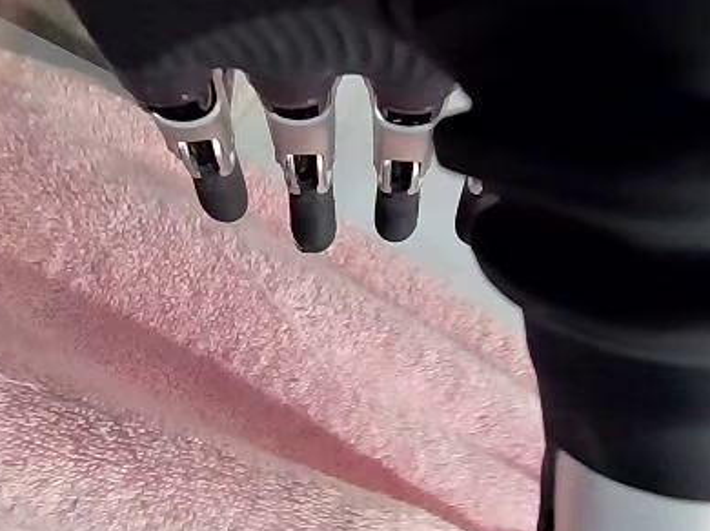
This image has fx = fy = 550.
Input: Depth-wise, which is further back, the spot at pixel (148, 70) or the towel at (111, 471)?
Options: the spot at pixel (148, 70) | the towel at (111, 471)
Output: the towel at (111, 471)
Input: Along the viewing direction, how far away is the spot at pixel (330, 484)?
Options: 7.9 inches | 16.4 inches
Output: 7.9 inches
Input: How far away from the viewer does the spot at pixel (88, 424) sit?
Options: 12.5 inches | 4.0 inches | 7.1 inches | 2.2 inches
Output: 7.1 inches
Input: Distance from camera: which is greater, the spot at pixel (628, 373) or the spot at pixel (204, 513)?
Options: the spot at pixel (204, 513) | the spot at pixel (628, 373)
Output: the spot at pixel (204, 513)
Input: What's the range from the camera to the spot at pixel (126, 506)?
Options: 6.7 inches | 10.0 inches
Output: 6.7 inches
Input: Work out how far the spot at pixel (193, 131) is from the camera's viewpoint.
Options: 5.6 inches | 11.6 inches | 24.2 inches | 50.3 inches
Output: 5.6 inches
